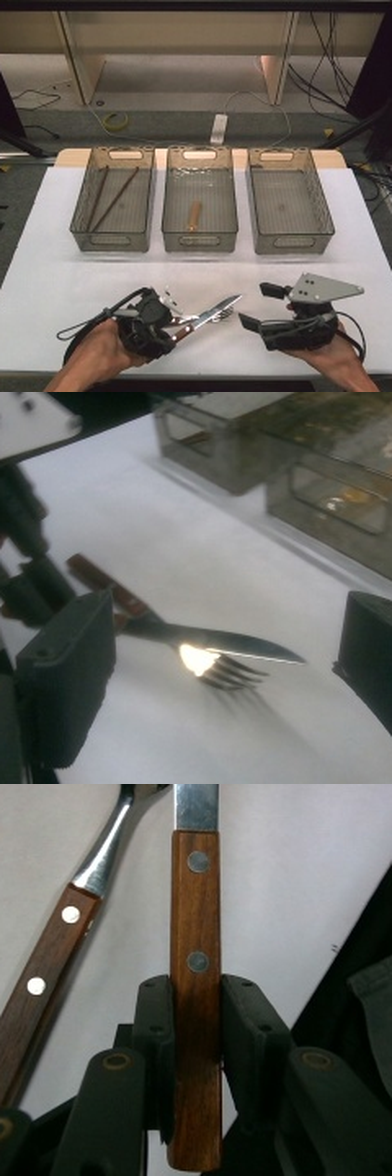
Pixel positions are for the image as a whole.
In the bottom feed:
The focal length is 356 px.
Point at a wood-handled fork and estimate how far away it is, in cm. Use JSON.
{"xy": [41, 1005], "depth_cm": 12.1}
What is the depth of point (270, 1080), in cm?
6.9
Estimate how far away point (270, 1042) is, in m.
0.07
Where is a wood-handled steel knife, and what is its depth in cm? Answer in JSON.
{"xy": [196, 997], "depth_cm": 9.1}
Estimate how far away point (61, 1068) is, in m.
0.13
